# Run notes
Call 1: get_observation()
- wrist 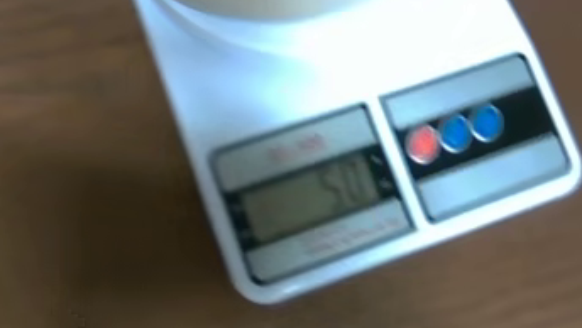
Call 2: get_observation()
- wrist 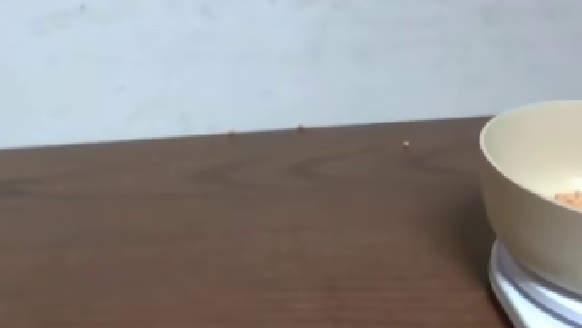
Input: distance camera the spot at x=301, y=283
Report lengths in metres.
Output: ~0.380 metres
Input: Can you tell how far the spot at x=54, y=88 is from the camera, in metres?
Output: ~0.581 metres
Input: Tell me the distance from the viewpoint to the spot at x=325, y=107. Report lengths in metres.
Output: ~0.623 metres
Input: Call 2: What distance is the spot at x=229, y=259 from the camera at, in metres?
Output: ~0.407 metres
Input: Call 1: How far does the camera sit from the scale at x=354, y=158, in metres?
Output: ~0.221 metres
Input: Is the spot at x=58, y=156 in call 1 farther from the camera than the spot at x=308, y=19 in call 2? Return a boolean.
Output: False
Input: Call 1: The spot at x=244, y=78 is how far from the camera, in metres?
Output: ~0.224 metres
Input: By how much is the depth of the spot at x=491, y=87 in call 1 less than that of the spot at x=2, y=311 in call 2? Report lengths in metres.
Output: 0.122 metres
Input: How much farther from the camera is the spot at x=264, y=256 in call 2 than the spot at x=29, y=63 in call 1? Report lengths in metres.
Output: 0.168 metres
